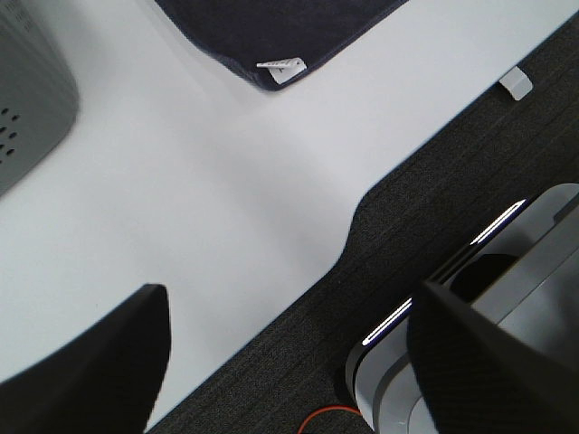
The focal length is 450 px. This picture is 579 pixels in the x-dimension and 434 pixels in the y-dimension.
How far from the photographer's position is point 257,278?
0.31 meters

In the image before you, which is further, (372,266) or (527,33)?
(372,266)

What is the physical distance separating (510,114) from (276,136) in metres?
1.09

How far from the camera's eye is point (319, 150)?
1.071 feet

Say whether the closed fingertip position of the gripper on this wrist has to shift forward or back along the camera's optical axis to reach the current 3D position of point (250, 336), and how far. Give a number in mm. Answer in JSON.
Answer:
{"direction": "forward", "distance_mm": 182}

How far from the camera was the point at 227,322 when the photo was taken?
303 millimetres

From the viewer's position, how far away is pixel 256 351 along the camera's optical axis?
111.5 centimetres

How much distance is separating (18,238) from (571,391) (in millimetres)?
341

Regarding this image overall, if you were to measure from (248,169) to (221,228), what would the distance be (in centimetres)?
4.7

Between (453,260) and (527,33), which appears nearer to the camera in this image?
(527,33)

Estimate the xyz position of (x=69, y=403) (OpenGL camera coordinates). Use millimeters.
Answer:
(-33, -31, -68)

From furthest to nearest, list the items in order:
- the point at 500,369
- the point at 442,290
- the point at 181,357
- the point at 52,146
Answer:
1. the point at 52,146
2. the point at 181,357
3. the point at 442,290
4. the point at 500,369

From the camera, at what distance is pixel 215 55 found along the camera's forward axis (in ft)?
1.09

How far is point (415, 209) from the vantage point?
1178 millimetres

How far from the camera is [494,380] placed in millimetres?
78

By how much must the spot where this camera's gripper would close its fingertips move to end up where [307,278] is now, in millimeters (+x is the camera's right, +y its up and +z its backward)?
(13, -24, -188)

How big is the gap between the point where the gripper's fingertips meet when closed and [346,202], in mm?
204

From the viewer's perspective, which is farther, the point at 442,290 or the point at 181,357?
the point at 181,357

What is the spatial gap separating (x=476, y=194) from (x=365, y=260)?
13.55 inches

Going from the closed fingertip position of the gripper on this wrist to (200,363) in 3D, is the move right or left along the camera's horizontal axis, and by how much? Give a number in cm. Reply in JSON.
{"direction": "left", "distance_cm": 5.8}

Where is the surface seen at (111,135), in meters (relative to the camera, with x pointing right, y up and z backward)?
(-0.130, 0.046, -0.332)

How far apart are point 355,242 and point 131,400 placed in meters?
1.09

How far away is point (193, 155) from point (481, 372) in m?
0.27

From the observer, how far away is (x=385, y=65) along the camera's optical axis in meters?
0.34

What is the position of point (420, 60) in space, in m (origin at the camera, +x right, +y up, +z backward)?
(0.100, 0.103, -0.339)

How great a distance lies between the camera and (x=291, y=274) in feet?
1.01

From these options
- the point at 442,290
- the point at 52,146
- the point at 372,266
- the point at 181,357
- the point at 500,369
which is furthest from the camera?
the point at 372,266
